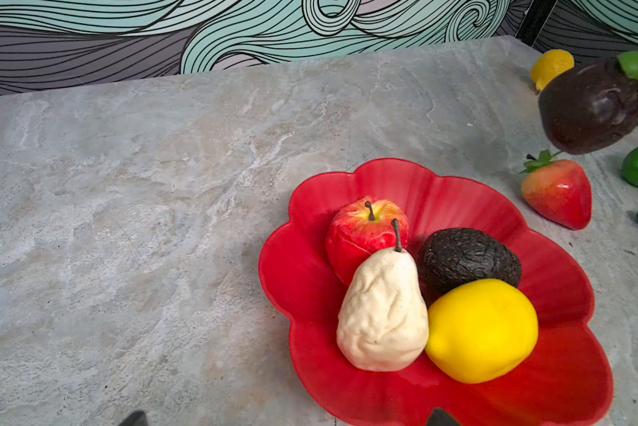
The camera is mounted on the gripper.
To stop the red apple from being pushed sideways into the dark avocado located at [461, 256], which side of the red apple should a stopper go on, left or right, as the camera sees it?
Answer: right
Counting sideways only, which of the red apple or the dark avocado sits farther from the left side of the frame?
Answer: the dark avocado
